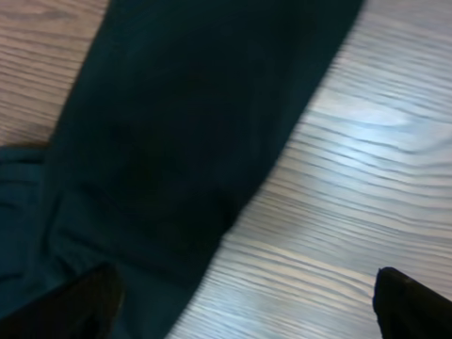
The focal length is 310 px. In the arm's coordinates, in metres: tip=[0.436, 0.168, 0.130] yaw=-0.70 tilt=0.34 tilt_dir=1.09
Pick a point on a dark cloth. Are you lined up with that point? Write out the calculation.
Dark cloth: at (202, 72)
Going straight down, the gripper lands at: (261, 193)
Error right in the picture ~ -0.042 m
Error up in the picture ~ 0.087 m
Picture right, in the arm's axes = (cos(yaw), sin(yaw)) = (cos(-0.70), sin(-0.70)) = (0.765, -0.644)
Picture up, in the arm's axes = (-sin(yaw), cos(yaw)) = (0.644, 0.765)
Move = error right * picture right + error up * picture up = -0.042 * (0.765, -0.644) + 0.087 * (0.644, 0.765) = (0.024, 0.094) m
New position = tip + move = (0.436, 0.168) + (0.024, 0.094) = (0.460, 0.262) m
Distance to move = sqrt(0.024**2 + 0.094**2) = 0.097 m
Lined up (within 0.02 m)? 0.097 >= 0.02, so no
